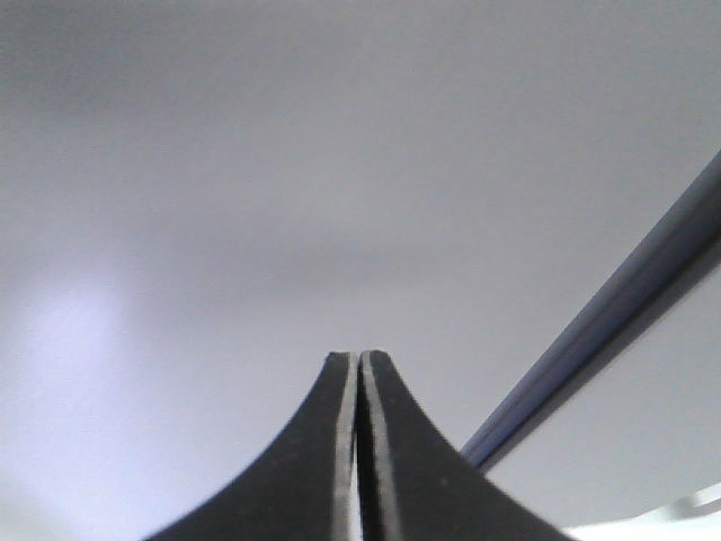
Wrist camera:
### Distance from camera: which is greater, the spot at (x=20, y=65) or the spot at (x=366, y=326)? Reply in plain English.
For the spot at (x=20, y=65) versus the spot at (x=366, y=326), the deeper object is the spot at (x=366, y=326).

### Distance from camera: which is greater, the spot at (x=605, y=43) or the spot at (x=549, y=219)? Reply in plain English.
For the spot at (x=605, y=43) versus the spot at (x=549, y=219), the deeper object is the spot at (x=549, y=219).

### Distance from camera: which is greater, the spot at (x=441, y=258) or the spot at (x=560, y=52)? Reply in plain English.
For the spot at (x=441, y=258) versus the spot at (x=560, y=52), the deeper object is the spot at (x=441, y=258).

### From the camera, how far is the spot at (x=108, y=334), in centimeters? Reply in plain English.
The camera sees the spot at (x=108, y=334) at a depth of 22.9 cm.

### If you stretched a string from the spot at (x=108, y=334) straight to the spot at (x=441, y=258), how long would it be, in centimeters? Reply in plain English.
The spot at (x=108, y=334) and the spot at (x=441, y=258) sit about 13.9 cm from each other.

